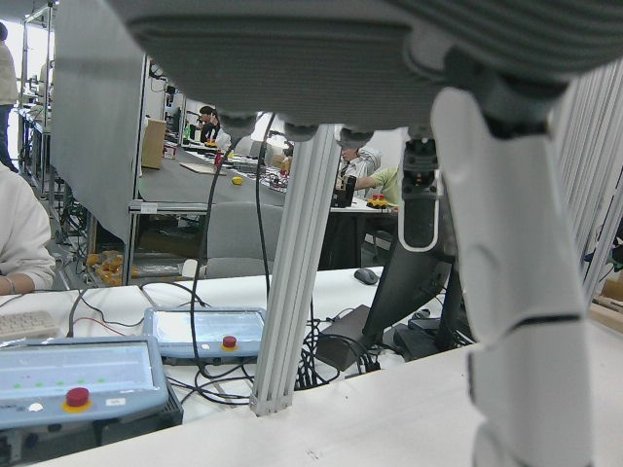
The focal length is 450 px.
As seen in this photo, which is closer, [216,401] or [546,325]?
[546,325]

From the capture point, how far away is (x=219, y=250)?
2.007 m

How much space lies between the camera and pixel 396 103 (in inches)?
4.22

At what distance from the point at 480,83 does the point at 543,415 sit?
63 millimetres

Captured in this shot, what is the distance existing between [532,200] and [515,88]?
0.79 inches

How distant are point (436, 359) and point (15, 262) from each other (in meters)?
1.130

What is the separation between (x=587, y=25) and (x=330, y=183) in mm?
572

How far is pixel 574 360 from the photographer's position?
0.081 metres

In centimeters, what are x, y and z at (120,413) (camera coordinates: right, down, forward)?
(-27.1, 25.5, 63.1)

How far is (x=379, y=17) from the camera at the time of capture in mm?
82

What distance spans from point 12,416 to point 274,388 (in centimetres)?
35.1

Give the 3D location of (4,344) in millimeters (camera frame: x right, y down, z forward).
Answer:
(-512, 188, 744)

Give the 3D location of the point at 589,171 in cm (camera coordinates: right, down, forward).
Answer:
(79.5, -17.2, 129.4)

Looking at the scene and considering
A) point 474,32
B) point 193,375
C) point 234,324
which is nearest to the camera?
point 474,32

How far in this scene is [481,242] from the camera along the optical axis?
8.7cm

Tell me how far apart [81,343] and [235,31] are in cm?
83.5

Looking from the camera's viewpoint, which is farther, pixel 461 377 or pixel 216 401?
pixel 461 377

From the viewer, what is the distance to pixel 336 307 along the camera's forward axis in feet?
4.485

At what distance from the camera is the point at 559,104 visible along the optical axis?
79mm

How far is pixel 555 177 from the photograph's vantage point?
0.269 ft

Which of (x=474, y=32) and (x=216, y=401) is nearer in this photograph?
(x=474, y=32)

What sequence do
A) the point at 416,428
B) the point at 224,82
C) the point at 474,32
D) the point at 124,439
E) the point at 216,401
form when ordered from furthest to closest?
the point at 216,401 → the point at 416,428 → the point at 124,439 → the point at 224,82 → the point at 474,32

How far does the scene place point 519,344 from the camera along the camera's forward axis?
84mm
